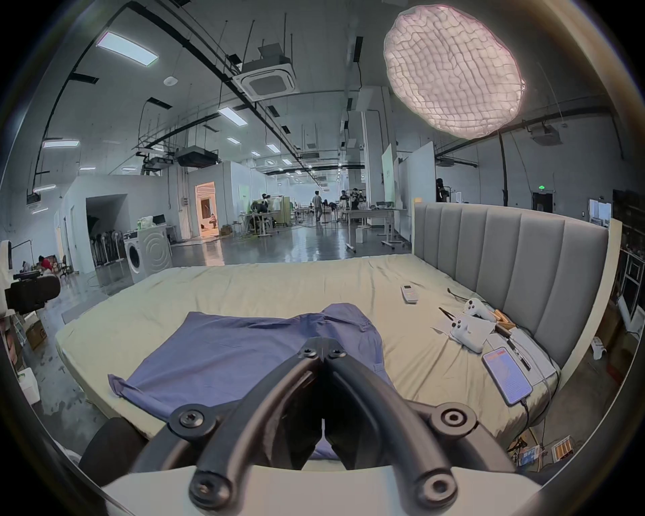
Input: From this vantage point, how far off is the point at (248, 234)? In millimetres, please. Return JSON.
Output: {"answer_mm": 6305}
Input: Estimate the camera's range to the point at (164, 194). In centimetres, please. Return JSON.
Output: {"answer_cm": 569.6}
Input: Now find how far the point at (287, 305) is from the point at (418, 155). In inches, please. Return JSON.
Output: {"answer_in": 129.5}
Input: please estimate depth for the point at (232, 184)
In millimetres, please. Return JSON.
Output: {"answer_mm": 6396}
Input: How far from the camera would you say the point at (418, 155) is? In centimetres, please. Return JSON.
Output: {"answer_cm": 267.8}
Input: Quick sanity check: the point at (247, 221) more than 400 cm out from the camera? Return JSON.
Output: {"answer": true}
